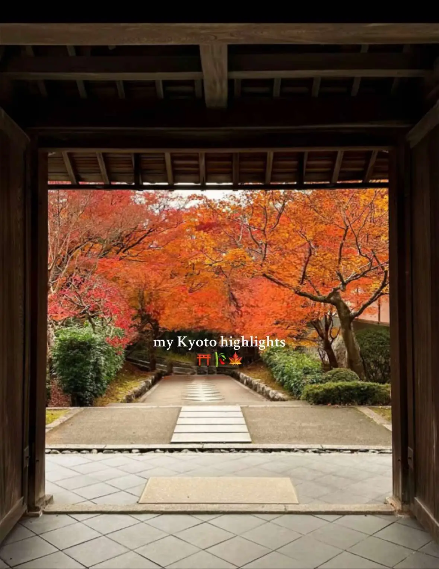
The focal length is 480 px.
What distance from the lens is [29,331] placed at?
359 centimetres

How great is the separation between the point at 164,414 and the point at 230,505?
4.91 metres

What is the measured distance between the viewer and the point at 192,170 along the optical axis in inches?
174

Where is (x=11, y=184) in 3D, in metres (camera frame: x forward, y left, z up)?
(3.25, 1.40, 0.68)

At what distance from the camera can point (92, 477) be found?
4.59 meters

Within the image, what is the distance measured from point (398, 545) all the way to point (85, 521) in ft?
6.92

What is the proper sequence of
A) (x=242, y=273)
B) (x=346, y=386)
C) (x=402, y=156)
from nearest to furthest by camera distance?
(x=402, y=156)
(x=346, y=386)
(x=242, y=273)

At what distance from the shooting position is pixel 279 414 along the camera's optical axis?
8305mm

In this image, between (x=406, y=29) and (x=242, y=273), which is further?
(x=242, y=273)

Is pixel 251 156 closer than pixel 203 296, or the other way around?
pixel 251 156

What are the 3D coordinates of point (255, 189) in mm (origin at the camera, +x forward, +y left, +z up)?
(4570, -345, 900)

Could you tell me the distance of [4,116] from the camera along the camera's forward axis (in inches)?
121

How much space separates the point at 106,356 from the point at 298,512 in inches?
298

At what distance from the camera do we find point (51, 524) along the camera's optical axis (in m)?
3.37

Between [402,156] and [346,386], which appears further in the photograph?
[346,386]

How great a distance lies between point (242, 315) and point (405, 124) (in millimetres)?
10442

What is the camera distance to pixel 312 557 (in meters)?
2.88

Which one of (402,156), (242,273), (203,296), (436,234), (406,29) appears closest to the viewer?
(406,29)

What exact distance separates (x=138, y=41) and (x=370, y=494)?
3857 mm

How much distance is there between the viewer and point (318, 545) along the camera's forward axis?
3.03 meters

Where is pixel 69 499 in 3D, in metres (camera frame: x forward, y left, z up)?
(3.98, 1.24, -1.77)

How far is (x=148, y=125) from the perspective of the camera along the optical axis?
11.8ft

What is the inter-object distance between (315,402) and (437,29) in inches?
312
